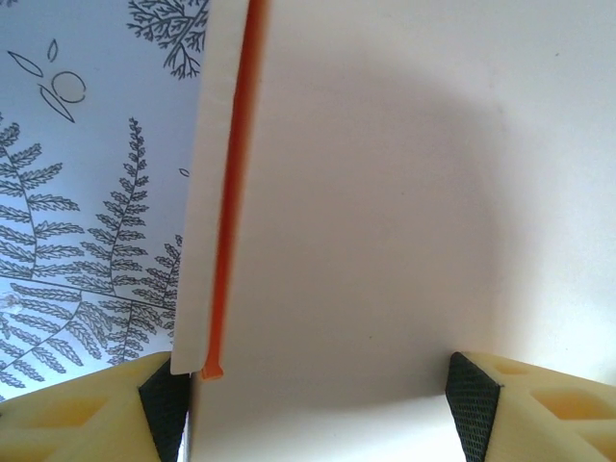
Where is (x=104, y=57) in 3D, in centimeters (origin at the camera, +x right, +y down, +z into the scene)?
(-5.2, -4.3, 9.2)

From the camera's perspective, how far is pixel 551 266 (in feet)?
0.315

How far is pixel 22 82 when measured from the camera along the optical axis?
0.089 m

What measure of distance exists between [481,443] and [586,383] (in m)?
0.023

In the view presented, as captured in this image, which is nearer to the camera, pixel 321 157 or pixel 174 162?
pixel 321 157

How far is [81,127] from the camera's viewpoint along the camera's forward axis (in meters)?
0.094

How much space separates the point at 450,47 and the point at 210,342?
0.080 m

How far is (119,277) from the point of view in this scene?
104 mm

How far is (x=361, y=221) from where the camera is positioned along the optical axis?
80 mm

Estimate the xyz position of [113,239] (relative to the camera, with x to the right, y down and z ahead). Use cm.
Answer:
(-5.4, 0.2, 10.1)

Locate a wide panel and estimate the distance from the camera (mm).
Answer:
(385, 241), 83 mm

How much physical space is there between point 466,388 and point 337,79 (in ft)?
0.238

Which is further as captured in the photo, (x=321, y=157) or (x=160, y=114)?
(x=160, y=114)

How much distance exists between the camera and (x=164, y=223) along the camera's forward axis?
4.11 inches

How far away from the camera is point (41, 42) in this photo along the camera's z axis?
0.088 meters

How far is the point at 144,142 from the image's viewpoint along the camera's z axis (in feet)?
0.324

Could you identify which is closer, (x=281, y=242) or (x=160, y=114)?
(x=281, y=242)
